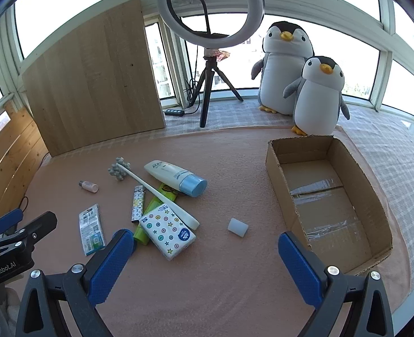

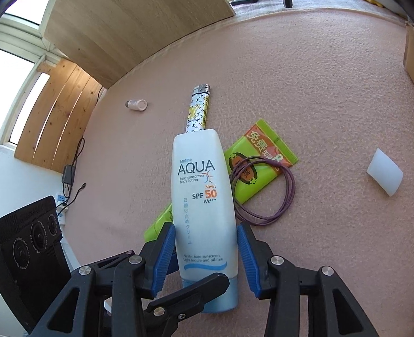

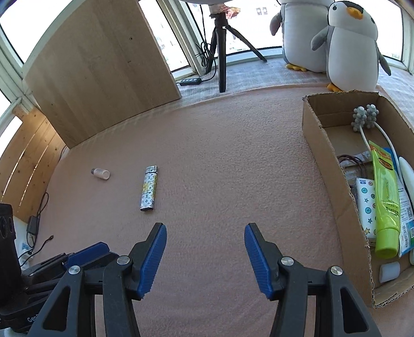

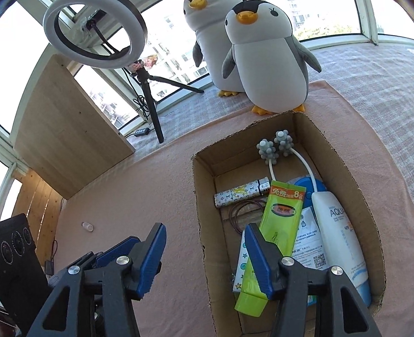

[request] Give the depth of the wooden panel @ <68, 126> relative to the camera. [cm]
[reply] 40.5
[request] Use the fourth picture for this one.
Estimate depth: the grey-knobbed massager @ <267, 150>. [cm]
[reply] 21.5
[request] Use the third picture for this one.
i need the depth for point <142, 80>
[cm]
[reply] 38.8
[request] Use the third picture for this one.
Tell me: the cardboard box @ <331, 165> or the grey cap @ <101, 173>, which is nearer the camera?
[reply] cardboard box
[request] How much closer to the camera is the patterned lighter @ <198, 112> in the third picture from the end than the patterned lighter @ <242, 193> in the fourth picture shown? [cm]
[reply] 4.6
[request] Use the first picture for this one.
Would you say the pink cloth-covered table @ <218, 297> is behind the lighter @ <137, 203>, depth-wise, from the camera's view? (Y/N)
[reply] N
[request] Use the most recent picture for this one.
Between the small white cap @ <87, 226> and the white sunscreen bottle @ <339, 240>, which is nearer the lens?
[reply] white sunscreen bottle
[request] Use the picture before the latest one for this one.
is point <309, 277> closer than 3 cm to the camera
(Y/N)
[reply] N
